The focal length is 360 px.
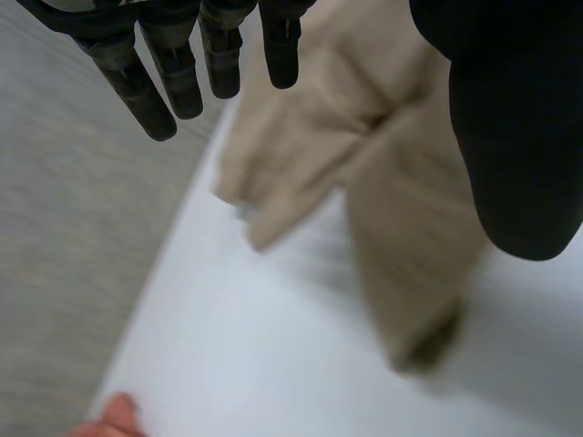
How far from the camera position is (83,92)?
1.693 ft

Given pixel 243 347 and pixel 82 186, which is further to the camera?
pixel 82 186

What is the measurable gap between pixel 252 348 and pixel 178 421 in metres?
0.12

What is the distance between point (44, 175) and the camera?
49.2cm

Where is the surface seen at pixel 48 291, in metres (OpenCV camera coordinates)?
(-0.353, 0.102, 0.513)

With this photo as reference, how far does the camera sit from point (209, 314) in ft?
1.25

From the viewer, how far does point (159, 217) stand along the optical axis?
0.60m

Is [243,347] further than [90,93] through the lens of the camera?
No

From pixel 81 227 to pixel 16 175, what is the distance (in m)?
0.10

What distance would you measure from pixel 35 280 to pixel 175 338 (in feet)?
0.82

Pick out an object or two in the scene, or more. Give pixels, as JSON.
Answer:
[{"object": "cloth", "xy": [401, 182]}]

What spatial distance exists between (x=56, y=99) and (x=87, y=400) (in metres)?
0.46

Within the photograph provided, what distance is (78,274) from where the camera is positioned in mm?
536

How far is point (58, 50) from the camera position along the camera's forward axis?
492 millimetres

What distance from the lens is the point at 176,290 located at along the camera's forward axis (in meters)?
0.46

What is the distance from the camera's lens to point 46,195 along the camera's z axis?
19.56 inches

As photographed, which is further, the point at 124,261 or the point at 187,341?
the point at 124,261

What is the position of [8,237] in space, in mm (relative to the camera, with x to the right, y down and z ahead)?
(-380, 21, 475)
